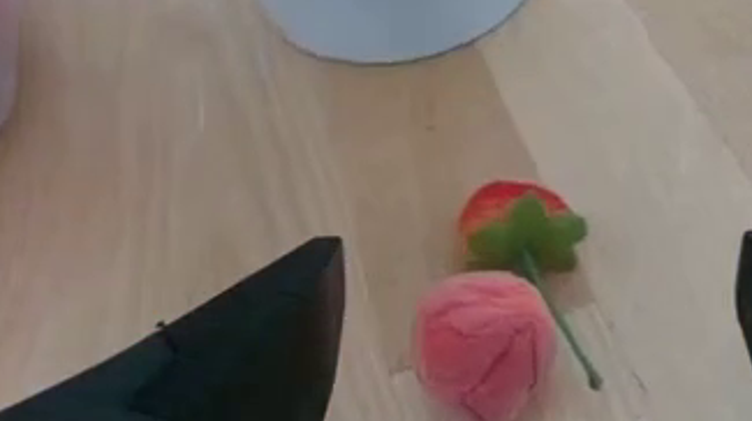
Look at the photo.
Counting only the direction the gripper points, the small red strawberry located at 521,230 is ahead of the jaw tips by 0.046m.
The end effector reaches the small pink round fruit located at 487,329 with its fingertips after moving 0.007m to the left, 0.027m down and 0.022m forward.
